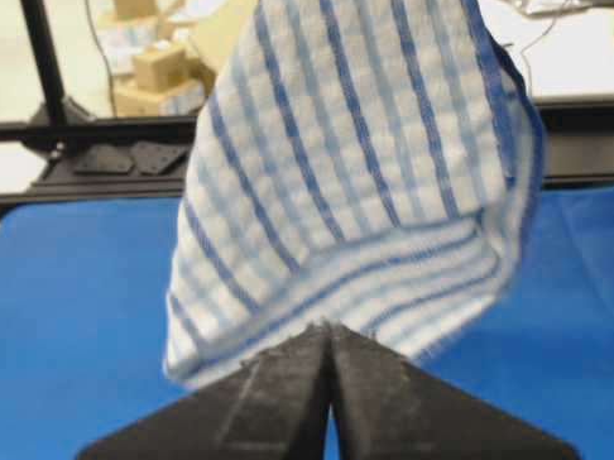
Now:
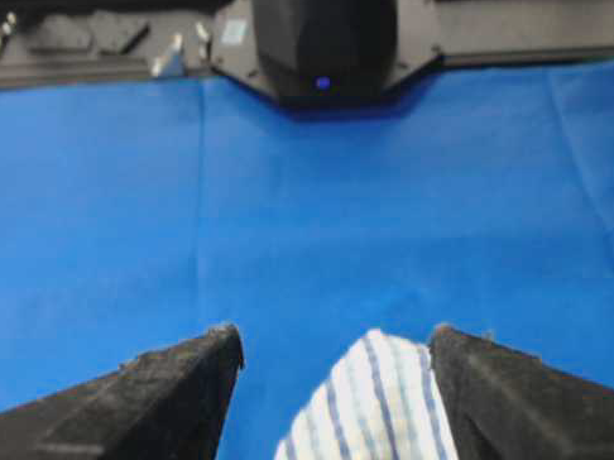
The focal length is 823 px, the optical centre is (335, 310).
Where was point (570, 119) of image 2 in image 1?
[581, 235]
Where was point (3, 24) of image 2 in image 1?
[52, 151]
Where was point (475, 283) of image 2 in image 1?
[493, 377]
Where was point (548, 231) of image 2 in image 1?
[564, 332]
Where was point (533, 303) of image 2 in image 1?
[551, 396]
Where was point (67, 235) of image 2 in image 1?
[99, 328]
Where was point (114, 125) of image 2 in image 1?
[149, 234]
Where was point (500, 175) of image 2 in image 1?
[516, 281]
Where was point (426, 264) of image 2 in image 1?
[445, 359]
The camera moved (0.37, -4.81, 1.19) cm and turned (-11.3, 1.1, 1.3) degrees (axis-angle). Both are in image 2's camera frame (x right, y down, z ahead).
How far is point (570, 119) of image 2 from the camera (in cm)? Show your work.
Match in image 1: (581, 235)
Lens distortion: small
Corrected for the turn = (581, 235) rotated by (11.3, -1.1, -1.3) degrees = (569, 61)
Parallax in y = 61 − 119 = -58 px
Pixels from centre = 61 − 310 = -249 px
Depth = (focal length × move down − pixels from centre × move ahead) ÷ parallax = (823 × (-4.81) − (-249) × 1.19) ÷ (-58) = (-3958.63 − (-296.31)) ÷ (-58) = -3662.32 ÷ (-58) = 63.1 cm
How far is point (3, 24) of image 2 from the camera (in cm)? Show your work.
Match in image 1: (52, 151)
Lens distortion: small
Corrected for the turn = (52, 151) rotated by (11.3, -1.1, -1.3) degrees = (11, -21)
Parallax in y = -21 − 24 = -45 px
Pixels from centre = -21 − 310 = -331 px
Depth = (focal length × move down − pixels from centre × move ahead) ÷ parallax = (823 × (-4.81) − (-331) × 1.19) ÷ (-45) = (-3958.63 − (-393.89)) ÷ (-45) = -3564.74 ÷ (-45) = 79.2 cm
